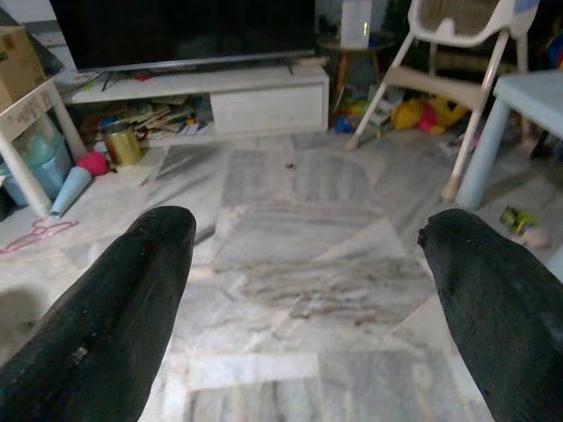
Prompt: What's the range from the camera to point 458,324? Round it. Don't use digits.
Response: Eight centimetres.

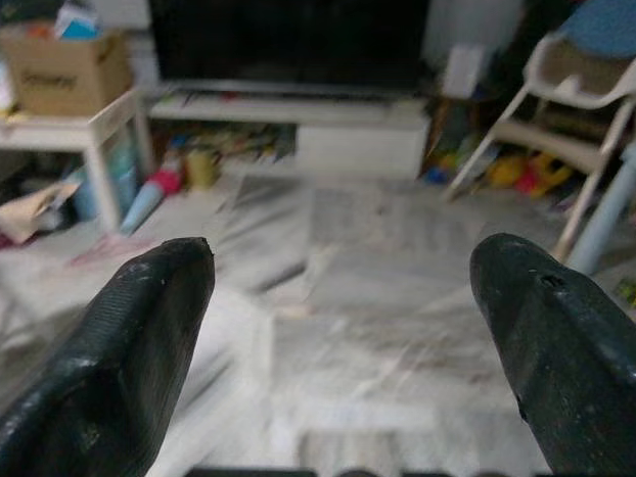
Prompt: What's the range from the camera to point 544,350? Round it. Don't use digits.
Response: Seven centimetres.

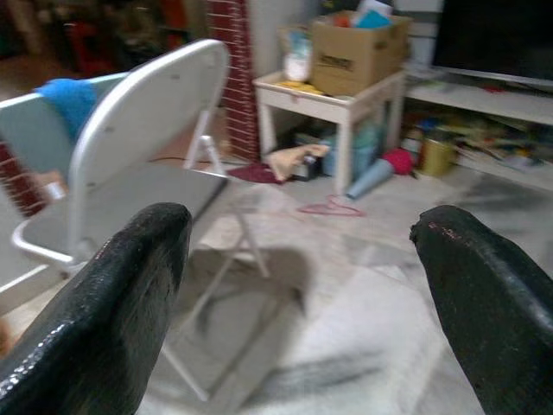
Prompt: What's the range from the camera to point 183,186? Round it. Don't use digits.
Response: Eighty-five centimetres.

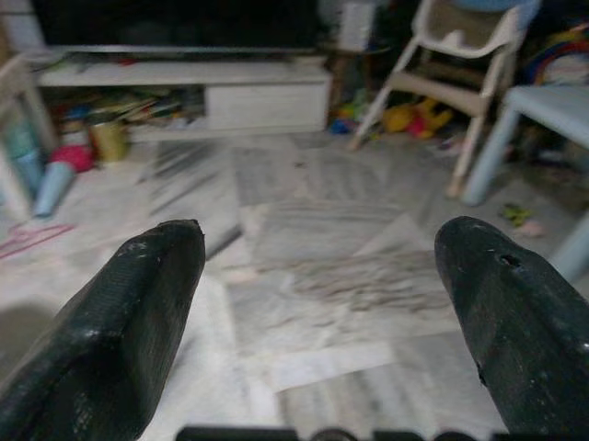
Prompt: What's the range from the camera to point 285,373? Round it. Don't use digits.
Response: Eighty-seven centimetres.

